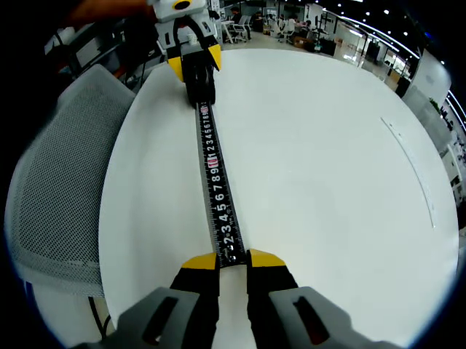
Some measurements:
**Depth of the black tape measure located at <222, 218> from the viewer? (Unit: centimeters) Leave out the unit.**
13.3

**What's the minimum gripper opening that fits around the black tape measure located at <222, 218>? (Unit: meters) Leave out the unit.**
0.024

